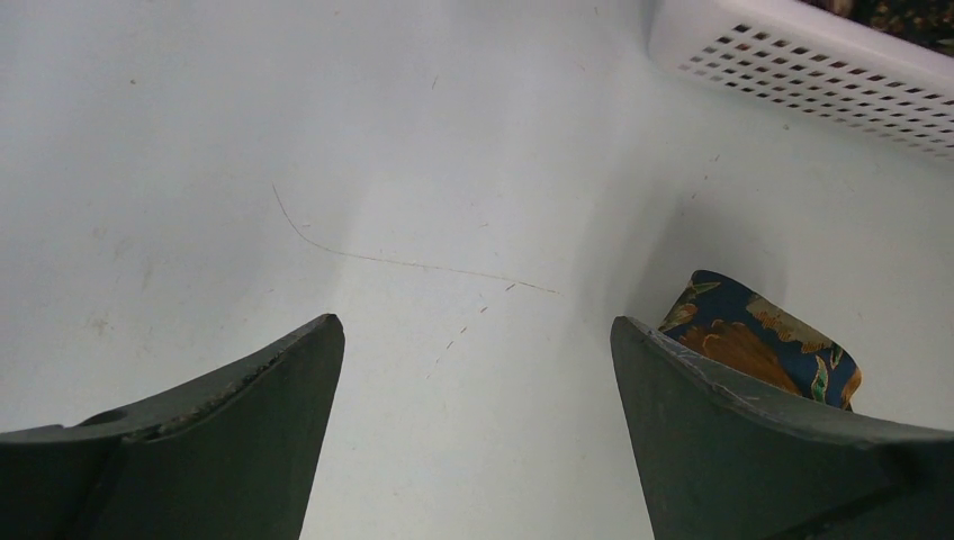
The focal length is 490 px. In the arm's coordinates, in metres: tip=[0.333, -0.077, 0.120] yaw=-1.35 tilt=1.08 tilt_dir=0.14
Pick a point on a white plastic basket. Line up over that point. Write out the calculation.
White plastic basket: at (773, 50)
Spot straight below the gripper: (444, 343)
Error right in the picture ≈ 0.158 m
Error up in the picture ≈ 0.143 m
Picture right, in the arm's axes = (cos(yaw), sin(yaw)) = (cos(-1.35), sin(-1.35)) = (0.219, -0.976)
Picture up, in the arm's axes = (-sin(yaw), cos(yaw)) = (0.976, 0.219)
Move = error right × picture right + error up × picture up = 0.158 × (0.219, -0.976) + 0.143 × (0.976, 0.219) = (0.174, -0.123) m
Target = tip + move = (0.333, -0.077) + (0.174, -0.123) = (0.507, -0.200) m
Distance to move = √(0.174² + (-0.123)²) = 0.213 m
Lined up before the move (within 0.02 m)? 0.213 ≥ 0.02, so no
